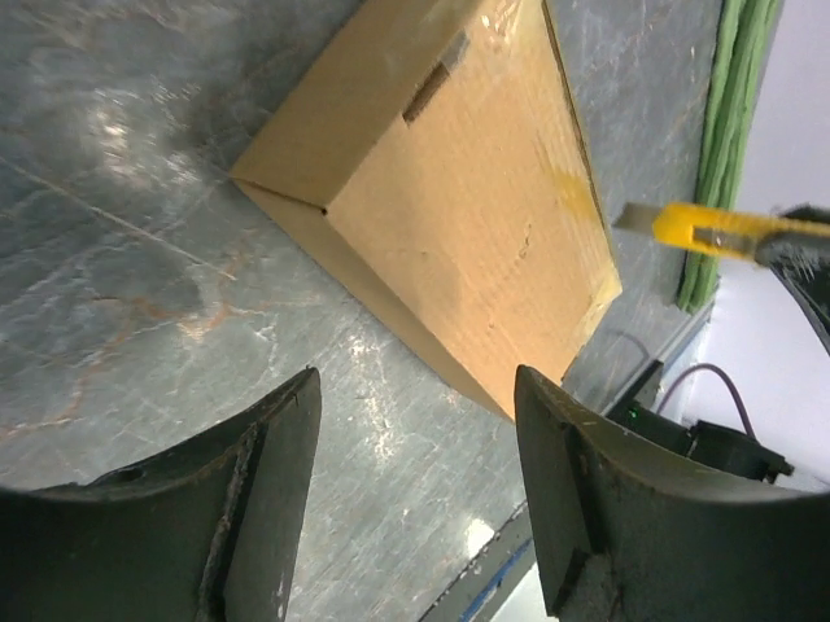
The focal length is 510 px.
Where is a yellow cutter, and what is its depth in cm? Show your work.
Position in the image: (687, 226)
Opposite edges: (718, 256), (724, 212)
Span in the image = sqrt((724 - 718)^2 + (256 - 212)^2) = 44 px
True span ≈ 2.0 cm
Depth = focal length * true span / span in the image = 510 * 2.0 / 44 = 23.2 cm
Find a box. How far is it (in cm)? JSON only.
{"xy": [422, 162], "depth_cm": 13.4}
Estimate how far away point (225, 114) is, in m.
0.14
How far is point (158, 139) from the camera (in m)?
0.13
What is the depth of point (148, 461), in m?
0.08
